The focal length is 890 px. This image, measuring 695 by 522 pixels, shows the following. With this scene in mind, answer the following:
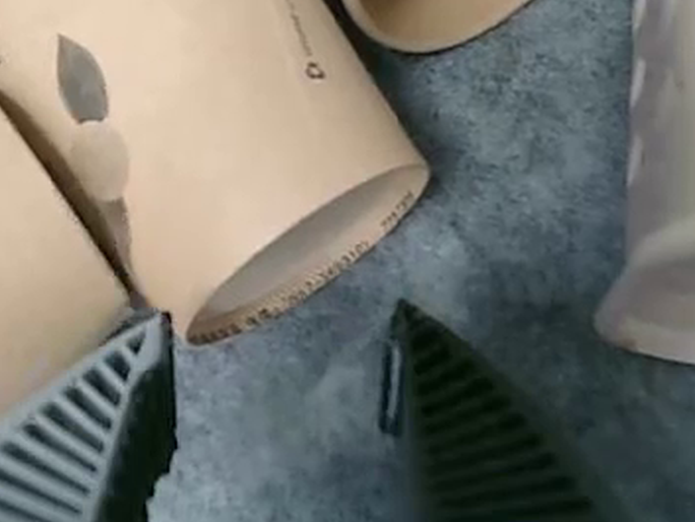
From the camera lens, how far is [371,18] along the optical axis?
17.2 centimetres

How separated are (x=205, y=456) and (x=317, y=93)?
7.5 centimetres

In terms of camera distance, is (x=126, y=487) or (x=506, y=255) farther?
(x=506, y=255)

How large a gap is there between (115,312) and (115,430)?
0.048 m

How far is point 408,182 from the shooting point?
0.168m

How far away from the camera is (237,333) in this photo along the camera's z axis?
0.169 metres

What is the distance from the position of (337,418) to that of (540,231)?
5.5 centimetres

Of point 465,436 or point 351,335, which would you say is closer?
point 465,436

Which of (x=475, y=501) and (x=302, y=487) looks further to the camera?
(x=302, y=487)

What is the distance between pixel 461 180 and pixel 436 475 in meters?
0.099

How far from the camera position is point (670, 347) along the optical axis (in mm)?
167

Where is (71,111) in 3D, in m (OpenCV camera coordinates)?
(-0.045, -0.024, 0.141)

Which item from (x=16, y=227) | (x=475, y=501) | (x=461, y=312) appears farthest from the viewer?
(x=461, y=312)

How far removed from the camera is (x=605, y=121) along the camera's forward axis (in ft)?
0.616

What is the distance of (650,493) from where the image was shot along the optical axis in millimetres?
164

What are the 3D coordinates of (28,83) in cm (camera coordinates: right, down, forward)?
(-5.3, -3.0, 14.4)

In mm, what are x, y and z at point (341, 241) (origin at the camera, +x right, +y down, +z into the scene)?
(-1, -4, 171)

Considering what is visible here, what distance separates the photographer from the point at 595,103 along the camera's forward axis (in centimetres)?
18.9

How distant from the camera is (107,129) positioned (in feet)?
0.459

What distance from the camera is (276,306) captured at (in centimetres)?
17.3

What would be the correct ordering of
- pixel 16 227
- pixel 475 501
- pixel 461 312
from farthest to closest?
pixel 461 312
pixel 16 227
pixel 475 501

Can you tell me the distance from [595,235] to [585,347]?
0.023 m

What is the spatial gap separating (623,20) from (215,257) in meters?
0.111
